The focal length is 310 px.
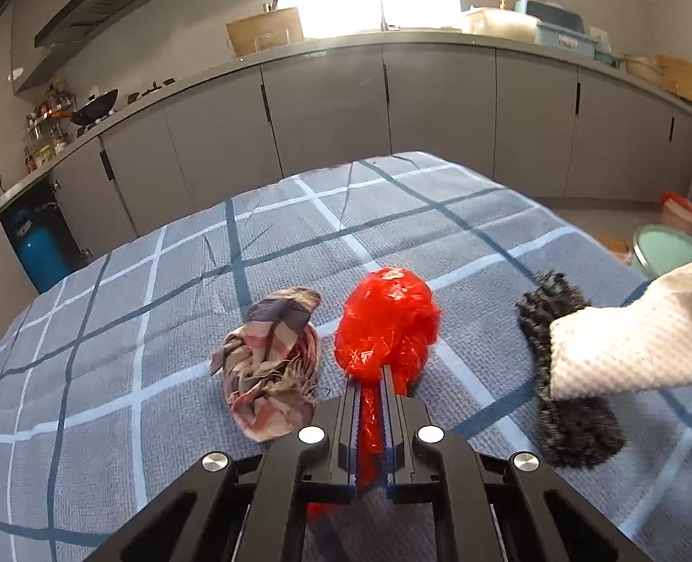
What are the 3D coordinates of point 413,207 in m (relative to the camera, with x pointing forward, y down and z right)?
(0.319, -0.079, 0.070)

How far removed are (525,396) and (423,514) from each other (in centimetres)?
8.5

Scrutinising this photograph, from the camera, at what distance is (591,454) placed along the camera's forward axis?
98 millimetres

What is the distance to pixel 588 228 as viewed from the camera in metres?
1.077

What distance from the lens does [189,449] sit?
14.3cm

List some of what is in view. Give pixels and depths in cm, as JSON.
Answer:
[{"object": "checked tablecloth", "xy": [165, 321], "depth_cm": 23.3}, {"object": "red plastic bag", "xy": [388, 316], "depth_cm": 13.2}]

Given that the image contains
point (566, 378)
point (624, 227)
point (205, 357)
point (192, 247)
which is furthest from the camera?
point (624, 227)

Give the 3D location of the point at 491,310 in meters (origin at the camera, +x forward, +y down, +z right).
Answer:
(0.194, 0.019, 0.099)

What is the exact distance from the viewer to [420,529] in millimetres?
100

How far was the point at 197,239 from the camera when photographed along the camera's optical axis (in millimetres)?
330

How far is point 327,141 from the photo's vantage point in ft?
3.520

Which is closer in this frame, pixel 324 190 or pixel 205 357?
pixel 205 357

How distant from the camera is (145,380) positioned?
18.6 cm

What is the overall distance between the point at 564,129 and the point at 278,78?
1164 millimetres

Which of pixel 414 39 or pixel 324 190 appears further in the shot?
pixel 414 39

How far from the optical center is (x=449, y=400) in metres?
0.150

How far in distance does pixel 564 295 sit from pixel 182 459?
0.795ft

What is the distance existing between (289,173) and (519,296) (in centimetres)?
110.3
